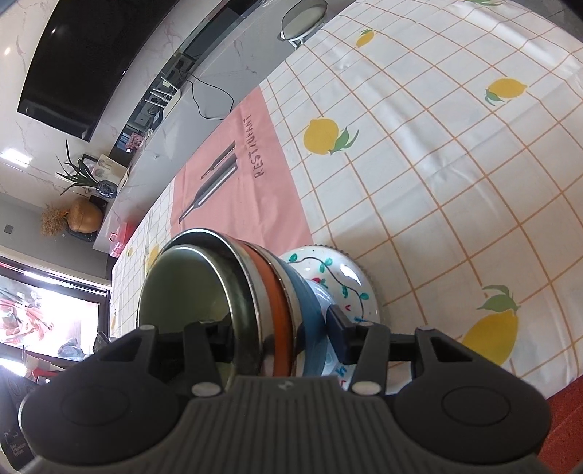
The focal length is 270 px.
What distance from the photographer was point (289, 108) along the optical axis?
1.151 ft

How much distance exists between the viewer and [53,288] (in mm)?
1881

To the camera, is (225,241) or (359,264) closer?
(225,241)

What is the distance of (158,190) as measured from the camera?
176.3 cm

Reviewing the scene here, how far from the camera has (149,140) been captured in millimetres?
1449

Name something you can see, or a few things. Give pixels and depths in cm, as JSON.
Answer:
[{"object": "plate", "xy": [344, 280], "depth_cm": 20.6}]

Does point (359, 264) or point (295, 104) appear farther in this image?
point (295, 104)

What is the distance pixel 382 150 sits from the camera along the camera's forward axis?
0.234 m

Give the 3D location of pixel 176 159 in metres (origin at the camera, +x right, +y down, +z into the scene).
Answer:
(-0.709, -0.561, 1.607)

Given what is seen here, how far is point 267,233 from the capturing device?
30.5 cm

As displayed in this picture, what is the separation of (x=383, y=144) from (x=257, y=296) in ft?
0.661

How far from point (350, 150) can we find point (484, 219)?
150 millimetres

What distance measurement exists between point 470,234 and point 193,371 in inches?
7.47

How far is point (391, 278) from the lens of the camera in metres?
0.198

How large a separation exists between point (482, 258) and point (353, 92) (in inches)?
9.23

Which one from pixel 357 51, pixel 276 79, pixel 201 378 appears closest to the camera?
pixel 201 378

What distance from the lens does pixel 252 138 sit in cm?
38.8

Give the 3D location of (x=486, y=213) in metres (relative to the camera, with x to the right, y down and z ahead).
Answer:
(0.144, -0.023, 0.158)
